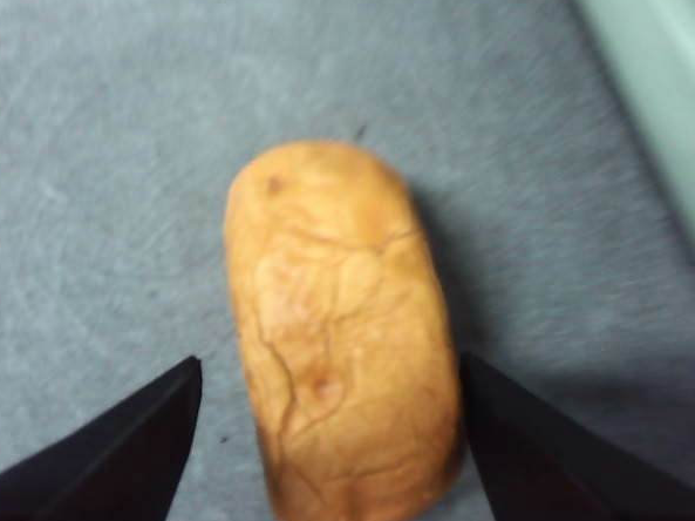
EE-frame delta to the potato: right by 0.1 cm / up by 2.4 cm / back by 1.0 cm
